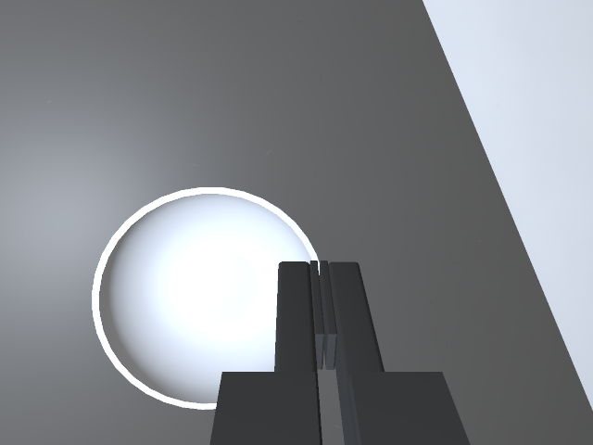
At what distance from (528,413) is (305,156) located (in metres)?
0.212

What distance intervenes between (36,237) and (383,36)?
8.15 inches

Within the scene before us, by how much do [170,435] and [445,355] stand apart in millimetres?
164

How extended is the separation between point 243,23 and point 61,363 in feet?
0.657

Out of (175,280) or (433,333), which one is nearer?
(175,280)

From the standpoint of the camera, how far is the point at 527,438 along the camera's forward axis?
0.939 ft

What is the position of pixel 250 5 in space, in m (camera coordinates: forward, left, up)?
(0.230, 0.023, 0.110)

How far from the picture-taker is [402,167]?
0.252 metres

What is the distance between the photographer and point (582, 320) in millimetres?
284

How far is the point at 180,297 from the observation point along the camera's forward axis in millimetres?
240

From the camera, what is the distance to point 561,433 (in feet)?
0.949

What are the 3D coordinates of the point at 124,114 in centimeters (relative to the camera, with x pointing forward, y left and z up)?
(22.8, 8.6, 5.4)

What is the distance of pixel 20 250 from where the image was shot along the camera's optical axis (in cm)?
23.0

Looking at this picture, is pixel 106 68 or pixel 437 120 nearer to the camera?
pixel 106 68

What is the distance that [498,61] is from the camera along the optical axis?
255mm

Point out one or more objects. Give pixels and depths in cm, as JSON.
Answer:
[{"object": "bowl", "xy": [194, 291], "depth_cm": 24.1}]

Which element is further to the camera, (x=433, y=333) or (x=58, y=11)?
(x=433, y=333)

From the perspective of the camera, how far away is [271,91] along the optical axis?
237 mm
